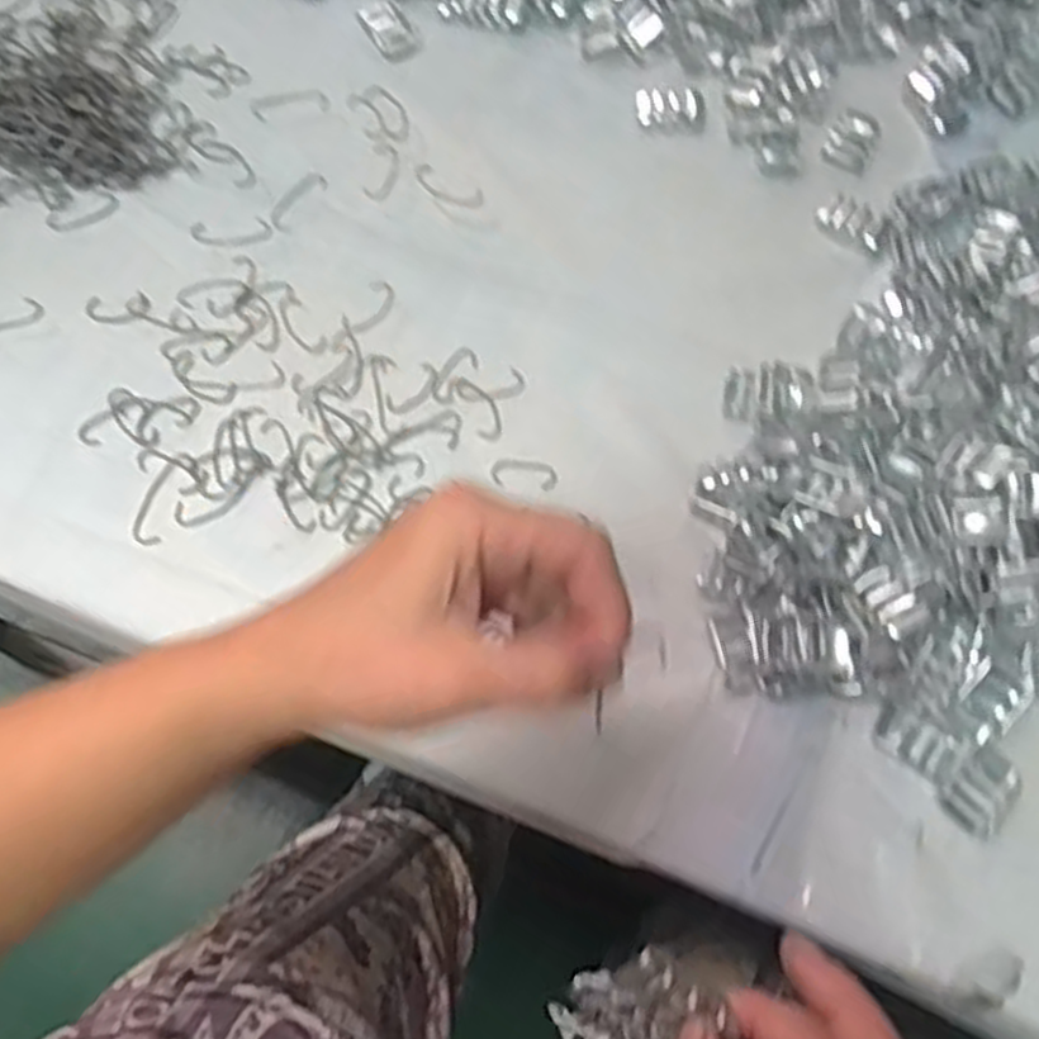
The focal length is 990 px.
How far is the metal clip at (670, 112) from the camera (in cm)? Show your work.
Edges: (635, 109), (705, 109)
True span ~ 4.1 cm
Span in pixels = 705 - 635 = 70 px
Depth = focal length * true span / span in pixels = 990 * 4.1 / 70 = 58.0 cm
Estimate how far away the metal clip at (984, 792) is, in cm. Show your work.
Edges: (1012, 763), (955, 822)
True span ~ 3.7 cm
Span in pixels = sqrt((1012 - 955)**2 + (822 - 763)**2) = 82 px
Depth = focal length * true span / span in pixels = 990 * 3.7 / 82 = 44.7 cm
